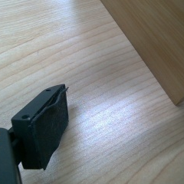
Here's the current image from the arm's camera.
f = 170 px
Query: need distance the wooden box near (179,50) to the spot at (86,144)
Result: ~0.073 m.
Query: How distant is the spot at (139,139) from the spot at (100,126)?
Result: ~0.025 m.
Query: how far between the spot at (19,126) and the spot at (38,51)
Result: ~0.083 m.
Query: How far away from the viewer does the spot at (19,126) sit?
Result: ~0.064 m.
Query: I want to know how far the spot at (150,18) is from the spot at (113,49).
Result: ~0.042 m.
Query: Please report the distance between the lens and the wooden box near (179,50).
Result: ~0.080 m.
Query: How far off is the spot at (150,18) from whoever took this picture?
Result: ~0.093 m.
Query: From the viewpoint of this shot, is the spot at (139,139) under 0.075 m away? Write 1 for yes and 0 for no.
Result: 0
